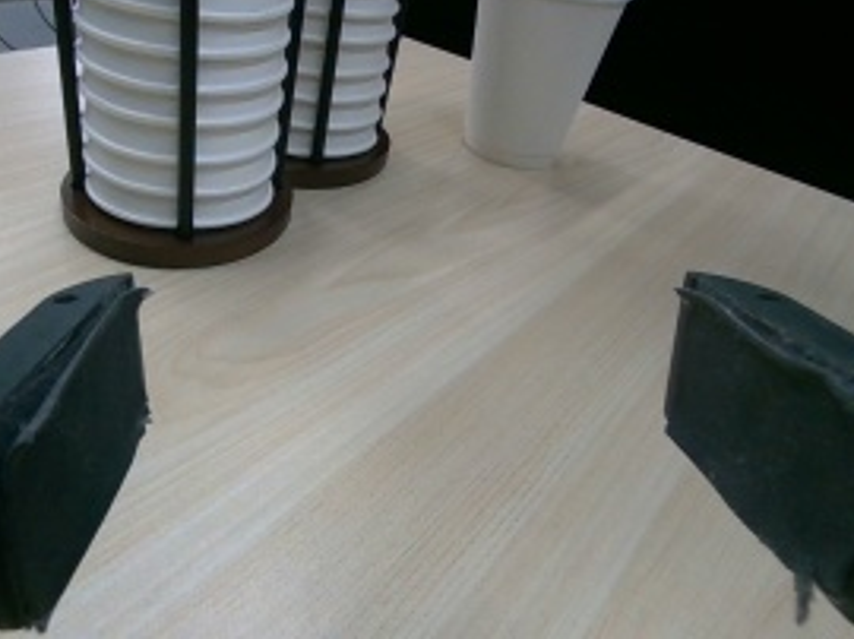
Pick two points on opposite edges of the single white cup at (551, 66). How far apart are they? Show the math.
Real span ≈ 7.1 cm
Edges: (474, 60), (597, 71)
Span in pixels = √((597 − 474)² + (71 − 60)²) = 123 px
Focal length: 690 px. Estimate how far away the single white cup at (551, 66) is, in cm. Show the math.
Depth = focal length × real span ÷ span in pixels = 690 × 7.1 ÷ 123 = 39.8 cm
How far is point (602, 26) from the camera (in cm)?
37.8
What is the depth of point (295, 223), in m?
0.336
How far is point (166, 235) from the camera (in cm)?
28.8
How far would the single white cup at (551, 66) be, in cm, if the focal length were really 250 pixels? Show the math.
Depth = focal length × real span ÷ span in pixels = 250 × 7.1 ÷ 123 = 14.4 cm
